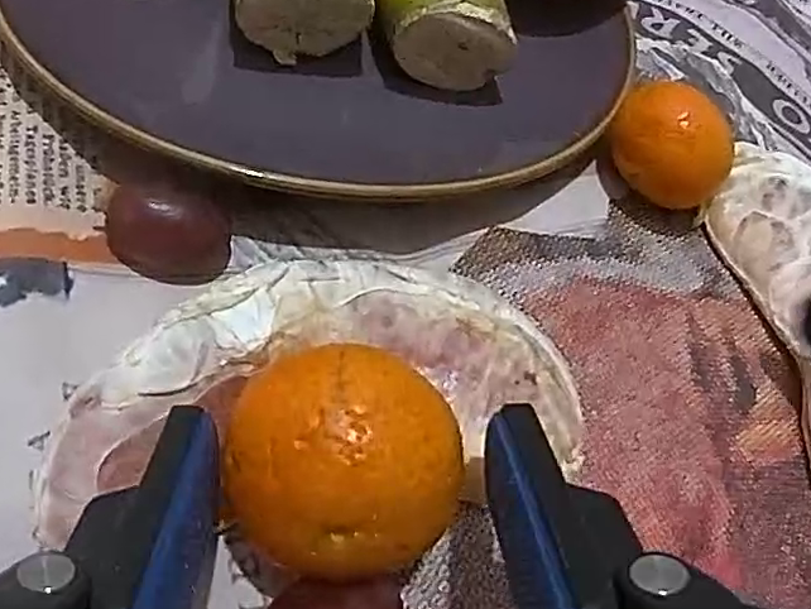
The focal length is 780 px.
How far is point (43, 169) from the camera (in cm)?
16.6
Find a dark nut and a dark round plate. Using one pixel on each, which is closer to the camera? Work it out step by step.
Dark nut: pixel (168, 233), depth ≈ 15.6 cm
Dark round plate: pixel (140, 44), depth ≈ 19.3 cm
Compare the depths: 15.6 < 19.3
Answer: dark nut
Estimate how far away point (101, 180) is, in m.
0.172
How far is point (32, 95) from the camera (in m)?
0.181
